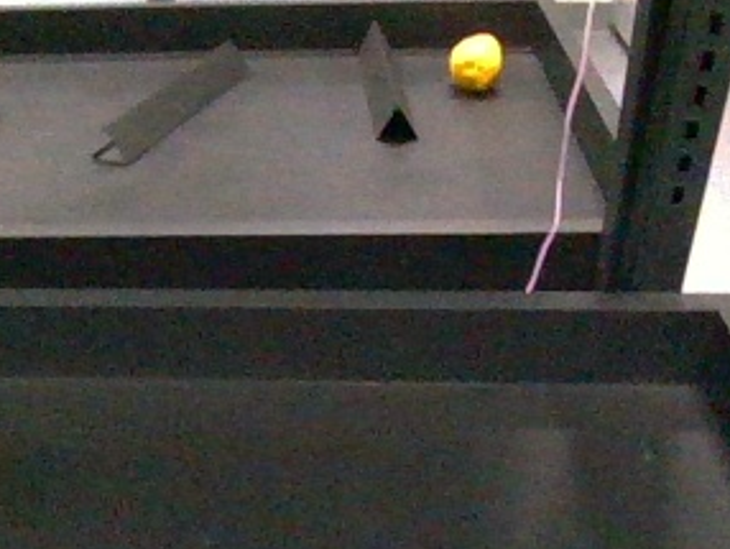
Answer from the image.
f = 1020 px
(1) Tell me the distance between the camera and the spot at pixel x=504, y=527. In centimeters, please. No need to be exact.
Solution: about 66 cm
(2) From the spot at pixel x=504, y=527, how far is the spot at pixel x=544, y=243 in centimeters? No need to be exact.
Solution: about 28 cm
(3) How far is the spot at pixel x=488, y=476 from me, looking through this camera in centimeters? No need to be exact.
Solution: about 71 cm
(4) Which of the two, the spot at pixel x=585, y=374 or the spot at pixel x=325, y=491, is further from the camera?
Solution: the spot at pixel x=585, y=374
